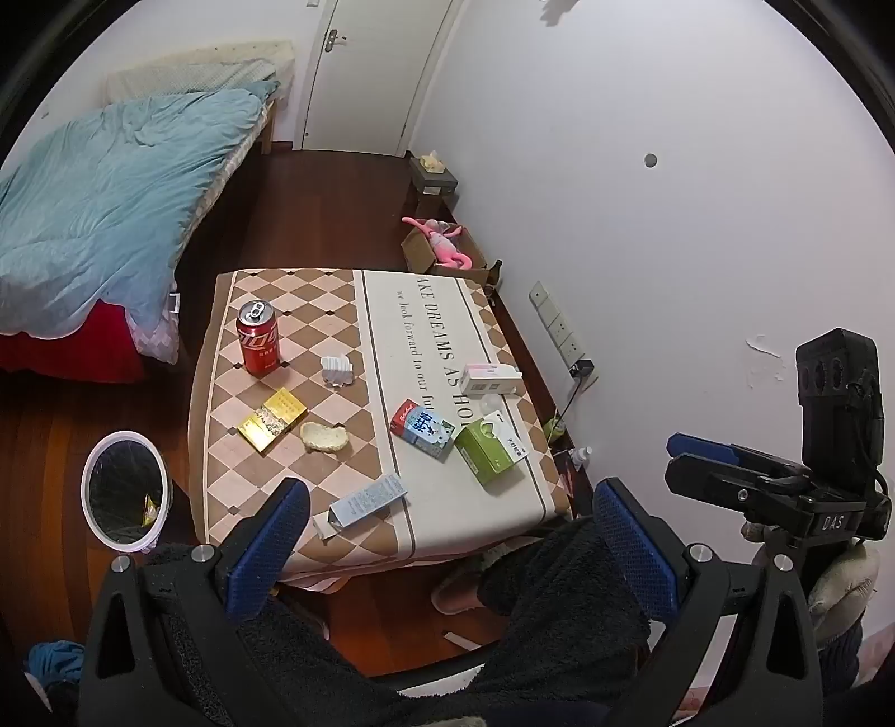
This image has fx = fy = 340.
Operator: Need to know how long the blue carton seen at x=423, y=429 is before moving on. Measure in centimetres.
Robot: 9.7 centimetres.
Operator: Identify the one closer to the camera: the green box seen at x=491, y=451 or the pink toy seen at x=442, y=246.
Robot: The green box.
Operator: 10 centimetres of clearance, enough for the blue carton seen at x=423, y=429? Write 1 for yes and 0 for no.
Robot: 1
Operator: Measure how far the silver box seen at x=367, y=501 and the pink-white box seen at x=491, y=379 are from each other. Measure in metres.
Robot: 0.296 metres.
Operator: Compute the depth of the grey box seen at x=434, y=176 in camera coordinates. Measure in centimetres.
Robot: 155.7 centimetres.
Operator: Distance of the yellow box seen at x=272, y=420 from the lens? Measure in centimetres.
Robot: 44.9 centimetres.
